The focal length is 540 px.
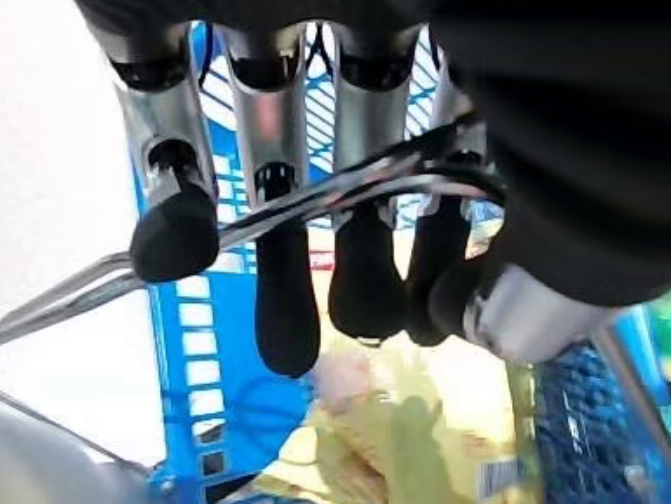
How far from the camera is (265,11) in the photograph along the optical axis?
0.261 ft

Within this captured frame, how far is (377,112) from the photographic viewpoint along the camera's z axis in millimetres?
126

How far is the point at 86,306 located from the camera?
14.8 cm

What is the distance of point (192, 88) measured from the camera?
11.8 cm

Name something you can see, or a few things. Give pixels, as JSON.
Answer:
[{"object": "yellow snack packet", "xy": [406, 449]}]

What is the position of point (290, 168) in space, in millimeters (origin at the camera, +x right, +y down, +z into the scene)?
(-12, -21, 142)

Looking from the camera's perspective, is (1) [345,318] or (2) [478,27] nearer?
(2) [478,27]

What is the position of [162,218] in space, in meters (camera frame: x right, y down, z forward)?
(-0.033, -0.006, 0.105)

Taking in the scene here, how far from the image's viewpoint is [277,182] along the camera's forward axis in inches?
5.66

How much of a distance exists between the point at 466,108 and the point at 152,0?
67 mm

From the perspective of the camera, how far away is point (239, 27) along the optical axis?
84 millimetres

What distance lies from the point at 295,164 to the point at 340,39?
3.3cm

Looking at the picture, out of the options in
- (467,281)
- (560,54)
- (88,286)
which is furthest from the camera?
(88,286)

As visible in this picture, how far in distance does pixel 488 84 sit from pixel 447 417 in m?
0.32

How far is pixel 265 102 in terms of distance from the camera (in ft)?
0.41

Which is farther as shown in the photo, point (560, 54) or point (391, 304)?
point (391, 304)

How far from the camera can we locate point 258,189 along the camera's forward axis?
0.14 m

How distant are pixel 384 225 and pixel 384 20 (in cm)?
5.7
